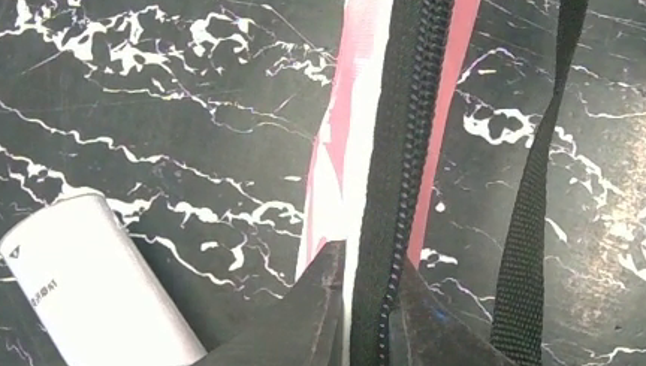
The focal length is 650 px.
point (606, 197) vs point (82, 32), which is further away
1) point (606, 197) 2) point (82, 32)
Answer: 2
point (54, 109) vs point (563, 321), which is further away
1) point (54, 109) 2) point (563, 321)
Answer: 1
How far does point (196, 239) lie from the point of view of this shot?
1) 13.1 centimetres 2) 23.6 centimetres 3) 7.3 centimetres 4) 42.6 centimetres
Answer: 4
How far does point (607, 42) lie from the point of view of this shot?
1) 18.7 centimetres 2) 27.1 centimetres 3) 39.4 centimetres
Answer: 3
